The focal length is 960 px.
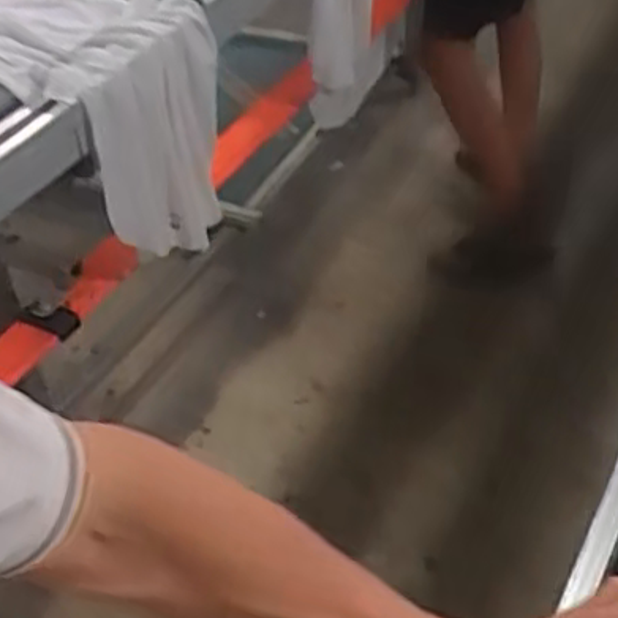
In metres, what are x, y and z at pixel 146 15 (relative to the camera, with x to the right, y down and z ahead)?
(-0.220, -0.397, 1.288)

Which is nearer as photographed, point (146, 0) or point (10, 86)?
point (10, 86)

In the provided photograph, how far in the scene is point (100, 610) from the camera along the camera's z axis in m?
1.359

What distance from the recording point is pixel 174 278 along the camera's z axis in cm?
140.9

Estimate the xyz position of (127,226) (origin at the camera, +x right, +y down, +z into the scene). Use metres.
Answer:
(-0.232, -0.105, 1.213)

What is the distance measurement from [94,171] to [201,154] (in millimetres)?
172

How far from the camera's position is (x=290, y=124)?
250.2 centimetres

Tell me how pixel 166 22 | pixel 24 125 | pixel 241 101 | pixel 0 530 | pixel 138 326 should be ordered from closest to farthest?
pixel 0 530 → pixel 24 125 → pixel 166 22 → pixel 138 326 → pixel 241 101

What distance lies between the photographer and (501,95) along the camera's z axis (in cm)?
213.8

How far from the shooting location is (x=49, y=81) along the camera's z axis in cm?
117.8

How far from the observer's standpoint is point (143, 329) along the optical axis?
4.802 feet

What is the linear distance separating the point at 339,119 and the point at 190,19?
811mm

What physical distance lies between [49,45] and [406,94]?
1229 millimetres

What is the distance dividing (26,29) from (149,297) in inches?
16.44

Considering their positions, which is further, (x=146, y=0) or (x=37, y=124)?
(x=146, y=0)

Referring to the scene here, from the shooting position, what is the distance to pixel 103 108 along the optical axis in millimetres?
1137

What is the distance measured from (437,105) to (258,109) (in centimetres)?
53.3

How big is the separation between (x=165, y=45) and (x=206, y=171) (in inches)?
7.08

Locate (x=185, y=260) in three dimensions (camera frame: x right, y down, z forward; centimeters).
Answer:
(-17.8, -7.1, 137.7)

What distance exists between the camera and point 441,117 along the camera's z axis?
232.4cm

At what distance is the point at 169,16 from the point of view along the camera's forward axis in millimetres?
1276

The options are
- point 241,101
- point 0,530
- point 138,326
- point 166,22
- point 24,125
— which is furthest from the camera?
point 241,101
